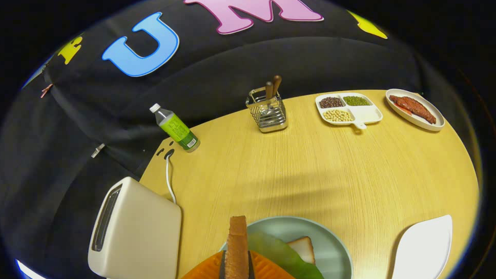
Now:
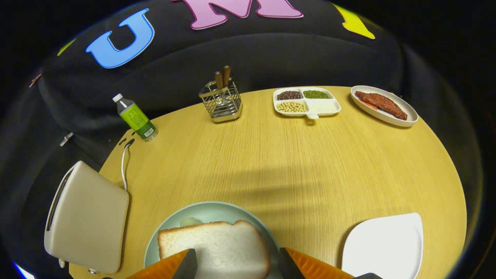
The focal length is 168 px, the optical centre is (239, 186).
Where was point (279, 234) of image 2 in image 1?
[343, 241]
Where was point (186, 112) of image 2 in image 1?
[226, 121]
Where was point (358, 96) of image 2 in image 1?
[393, 100]
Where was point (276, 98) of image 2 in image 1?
[319, 105]
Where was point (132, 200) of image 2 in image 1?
[184, 213]
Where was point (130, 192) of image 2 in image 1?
[180, 205]
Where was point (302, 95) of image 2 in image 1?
[343, 101]
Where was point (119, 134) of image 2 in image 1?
[154, 144]
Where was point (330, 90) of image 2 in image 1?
[366, 95]
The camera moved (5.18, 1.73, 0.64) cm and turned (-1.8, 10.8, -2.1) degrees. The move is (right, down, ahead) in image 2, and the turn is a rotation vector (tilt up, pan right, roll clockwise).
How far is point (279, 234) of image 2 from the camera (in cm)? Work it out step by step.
Same point in image 1: (343, 241)
Lens distortion: too large to triangulate
Estimated depth ≈ 20.9 cm
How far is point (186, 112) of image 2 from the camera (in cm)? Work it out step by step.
Same point in image 1: (226, 121)
Lens distortion: too large to triangulate
Estimated depth ≈ 53.3 cm
